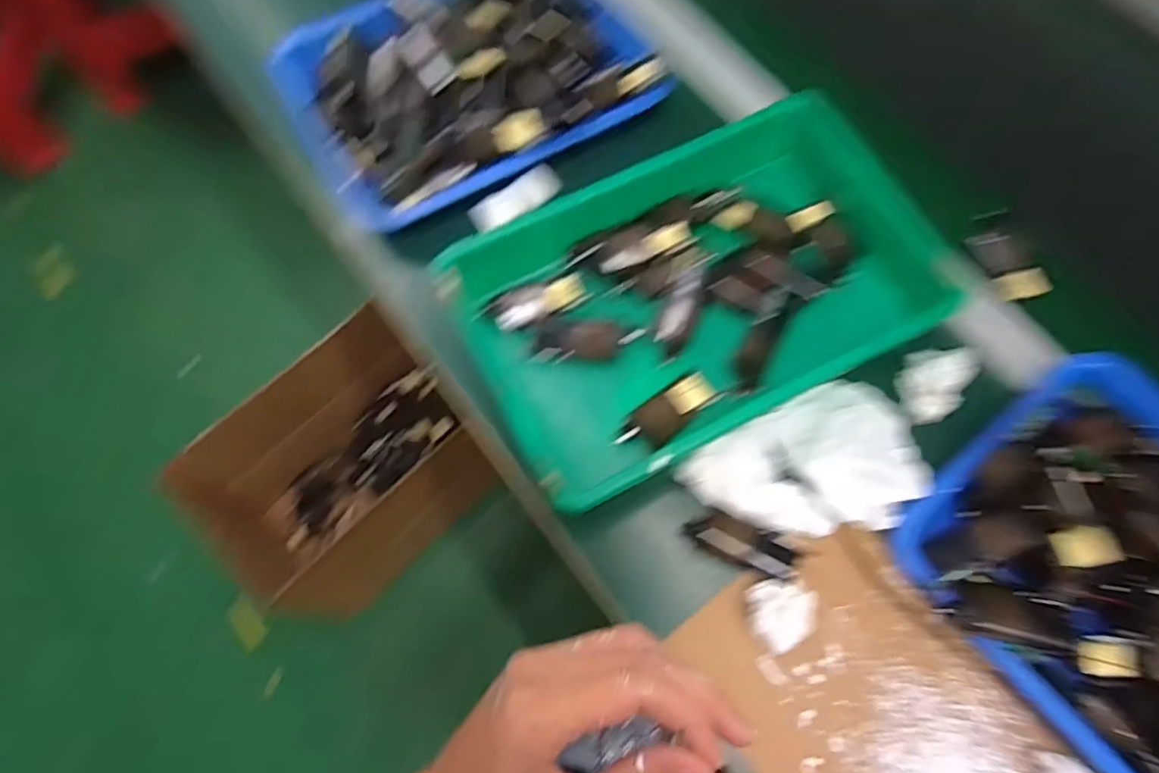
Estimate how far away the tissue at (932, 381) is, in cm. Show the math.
Endpoints: (895, 375), (978, 375)
True size: about 7.0 cm
Size in the image = 978 - 895 = 83 px
Focal length: about 570 px
Distance from the camera = focal length * true size / size in the image = 570 * 7.0 / 83 = 48.1 cm
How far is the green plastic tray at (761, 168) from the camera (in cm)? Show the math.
Endpoints: (491, 395), (899, 184)
True size: about 39.5 cm
Size in the image = sqrt((899 - 491)^2 + (395 - 184)^2) = 459 px
Distance from the camera = focal length * true size / size in the image = 570 * 39.5 / 459 = 49.1 cm
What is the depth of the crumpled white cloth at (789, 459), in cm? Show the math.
Endpoints: (675, 471), (933, 471)
True size: about 20.4 cm
Size in the image = 933 - 675 = 258 px
Distance from the camera = focal length * true size / size in the image = 570 * 20.4 / 258 = 45.1 cm
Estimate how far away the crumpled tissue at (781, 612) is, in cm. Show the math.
Endpoints: (777, 579), (777, 655)
True size: about 5.5 cm
Size in the image = 655 - 579 = 76 px
Distance from the camera = focal length * true size / size in the image = 570 * 5.5 / 76 = 41.2 cm
